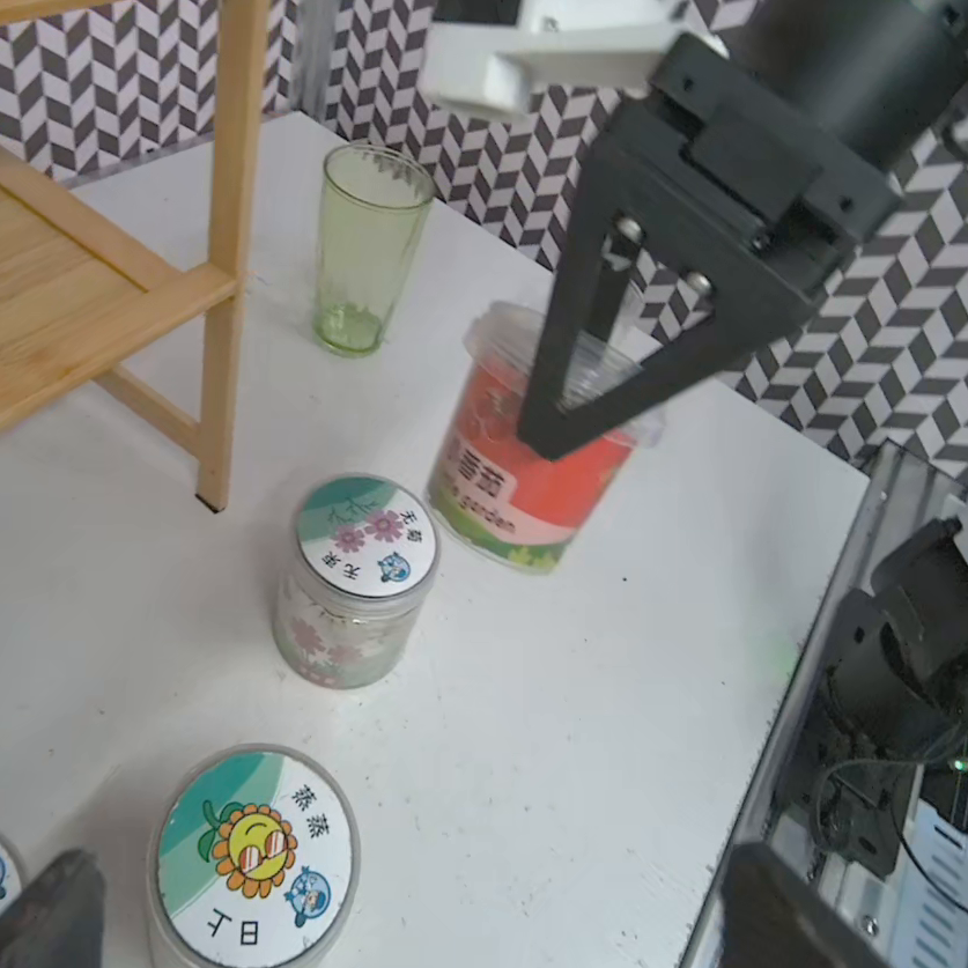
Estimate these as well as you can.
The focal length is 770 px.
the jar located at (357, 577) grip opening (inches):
2.9
